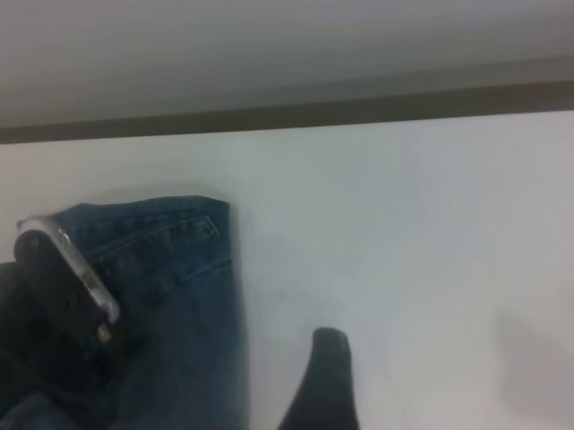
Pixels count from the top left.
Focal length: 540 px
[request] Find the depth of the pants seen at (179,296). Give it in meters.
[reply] Around 0.497 meters
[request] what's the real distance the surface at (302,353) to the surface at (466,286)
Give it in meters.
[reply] Around 0.146 meters
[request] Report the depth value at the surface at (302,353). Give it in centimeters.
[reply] Around 46.7 centimeters
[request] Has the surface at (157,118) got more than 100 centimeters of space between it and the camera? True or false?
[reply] False
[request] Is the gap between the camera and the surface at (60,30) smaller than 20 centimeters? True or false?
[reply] False
